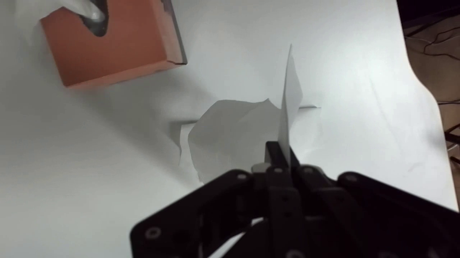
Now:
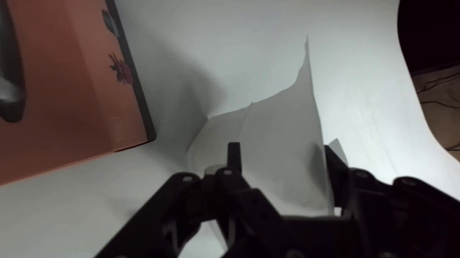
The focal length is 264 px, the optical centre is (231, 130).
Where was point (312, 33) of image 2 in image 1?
out of view
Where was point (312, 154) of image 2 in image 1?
moved
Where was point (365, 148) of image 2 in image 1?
[354, 77]
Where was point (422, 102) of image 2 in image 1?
[430, 53]
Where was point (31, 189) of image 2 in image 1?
[93, 100]
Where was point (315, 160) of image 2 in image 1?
moved
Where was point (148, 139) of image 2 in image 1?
[183, 62]
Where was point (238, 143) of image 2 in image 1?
on the gripper
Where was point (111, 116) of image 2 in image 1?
[164, 36]
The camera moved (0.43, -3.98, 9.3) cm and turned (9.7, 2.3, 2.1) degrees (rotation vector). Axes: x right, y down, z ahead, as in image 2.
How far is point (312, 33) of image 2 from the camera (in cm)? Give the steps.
Same point in image 1: out of view, so can't triangulate
Depth by eye ~ 31.2 cm
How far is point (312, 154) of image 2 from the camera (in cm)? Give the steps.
Same point in image 1: it moved, so can't triangulate
Depth by eye ~ 17.2 cm
